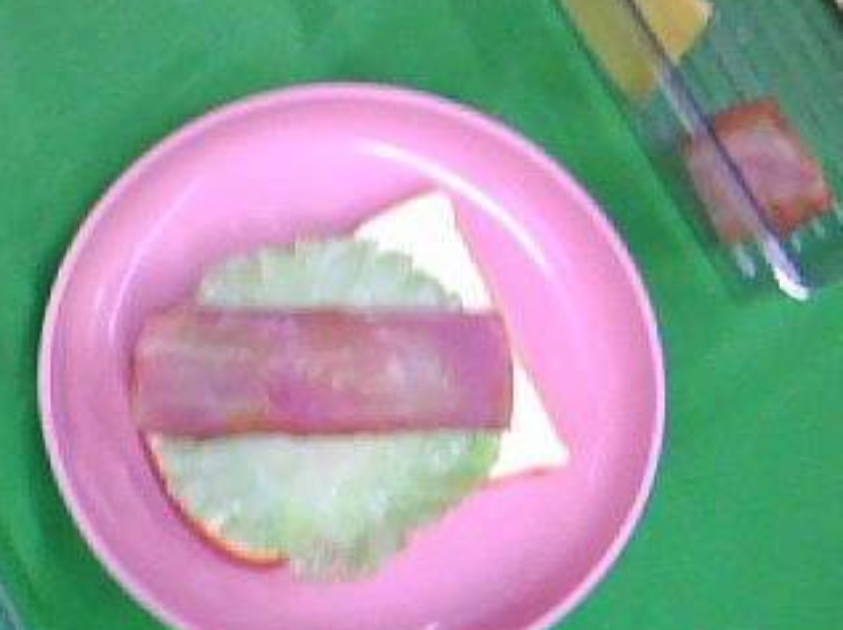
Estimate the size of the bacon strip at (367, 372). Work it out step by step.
Real size ≈ 12.5 cm
Opposite edges: (134, 372), (511, 372)
Size in the image = 511 − 134 = 377 px
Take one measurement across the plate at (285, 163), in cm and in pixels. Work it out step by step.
Real size ≈ 20.9 cm
Opposite edges: (41, 385), (663, 385)
Size in the image = 663 − 41 = 622 px
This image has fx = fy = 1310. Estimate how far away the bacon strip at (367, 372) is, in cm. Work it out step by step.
Depth = focal length × real size ÷ size in the image = 1310 × 12.5 ÷ 377 = 43.4 cm
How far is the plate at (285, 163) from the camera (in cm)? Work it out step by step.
Depth = focal length × real size ÷ size in the image = 1310 × 20.9 ÷ 622 = 44.0 cm
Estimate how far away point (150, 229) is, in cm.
44.7
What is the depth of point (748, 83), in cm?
50.6
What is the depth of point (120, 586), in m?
0.44
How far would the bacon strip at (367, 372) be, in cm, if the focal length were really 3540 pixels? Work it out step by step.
Depth = focal length × real size ÷ size in the image = 3540 × 12.5 ÷ 377 = 117.4 cm
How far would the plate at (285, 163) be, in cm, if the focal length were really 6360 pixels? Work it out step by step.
Depth = focal length × real size ÷ size in the image = 6360 × 20.9 ÷ 622 = 213.7 cm
